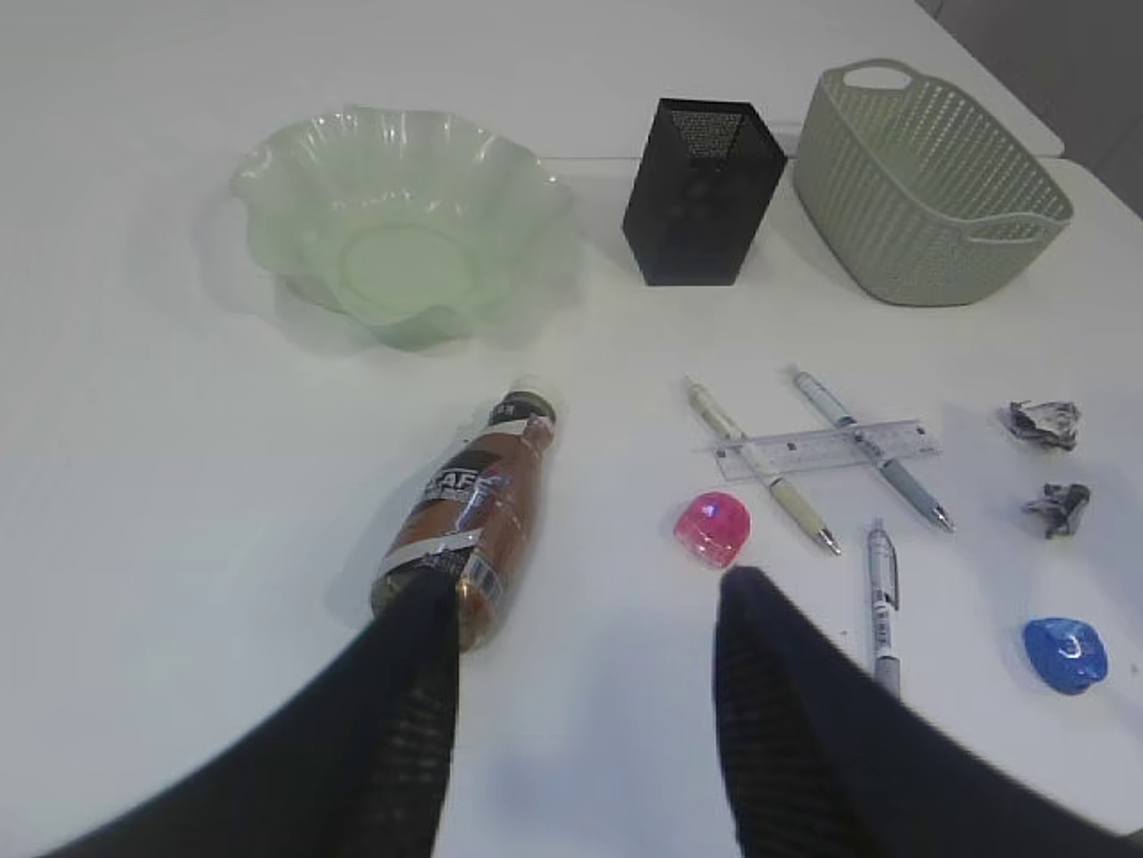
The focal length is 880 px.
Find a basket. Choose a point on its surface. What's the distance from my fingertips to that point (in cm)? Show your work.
Where the fingertips would meet: at (589, 631), depth ≈ 12.0 cm
Basket: at (954, 170), depth ≈ 76.4 cm
Forward = object depth - fingertip depth = 76.4 - 12.0 = 64.4 cm
Right of the fingertips ≈ 32.7 cm
Down from the fingertips ≈ -23.0 cm
Straight-line distance = √(forward² + right² + down²) = √(64.4² + 32.7² + (-23.0)²) = 75.8 cm
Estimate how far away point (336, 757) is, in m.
0.075
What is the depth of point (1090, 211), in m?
0.854
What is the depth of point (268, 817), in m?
0.066
